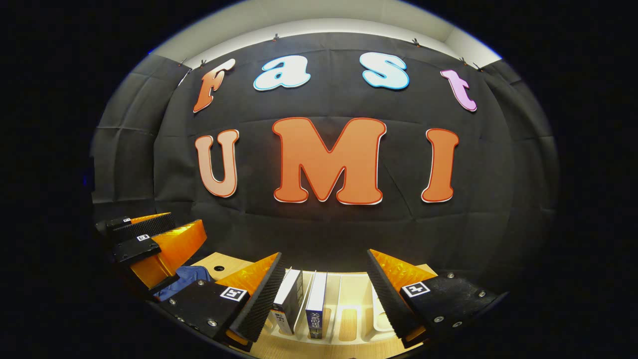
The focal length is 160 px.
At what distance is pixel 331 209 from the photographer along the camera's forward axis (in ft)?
1.704

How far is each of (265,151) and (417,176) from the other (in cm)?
51.3

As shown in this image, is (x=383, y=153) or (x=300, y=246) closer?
(x=383, y=153)

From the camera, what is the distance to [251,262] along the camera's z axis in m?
0.643

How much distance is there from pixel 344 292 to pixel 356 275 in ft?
0.266

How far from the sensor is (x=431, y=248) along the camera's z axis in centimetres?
52.2

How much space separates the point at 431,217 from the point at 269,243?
0.650m

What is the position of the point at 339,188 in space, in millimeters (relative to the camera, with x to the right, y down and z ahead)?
(61, 15, 493)

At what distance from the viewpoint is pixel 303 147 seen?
477 millimetres

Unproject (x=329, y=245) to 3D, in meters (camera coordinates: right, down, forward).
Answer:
(0.035, 0.258, 0.563)

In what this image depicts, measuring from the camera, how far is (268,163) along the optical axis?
20.09 inches

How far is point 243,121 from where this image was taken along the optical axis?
0.501 metres

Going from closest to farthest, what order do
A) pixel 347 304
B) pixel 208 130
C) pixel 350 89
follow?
pixel 347 304 → pixel 350 89 → pixel 208 130

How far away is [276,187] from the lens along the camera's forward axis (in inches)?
20.63

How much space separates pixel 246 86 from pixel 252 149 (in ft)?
1.069

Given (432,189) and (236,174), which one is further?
(236,174)

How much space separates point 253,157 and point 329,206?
32.1 centimetres

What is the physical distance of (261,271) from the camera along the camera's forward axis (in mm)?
107

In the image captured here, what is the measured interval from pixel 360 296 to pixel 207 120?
95.1cm

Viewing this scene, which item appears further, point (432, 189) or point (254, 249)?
point (254, 249)

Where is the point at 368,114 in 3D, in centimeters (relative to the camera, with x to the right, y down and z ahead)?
(15.2, -25.0, 44.6)

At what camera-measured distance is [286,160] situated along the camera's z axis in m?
0.493

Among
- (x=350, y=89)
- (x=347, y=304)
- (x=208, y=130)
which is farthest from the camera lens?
(x=208, y=130)
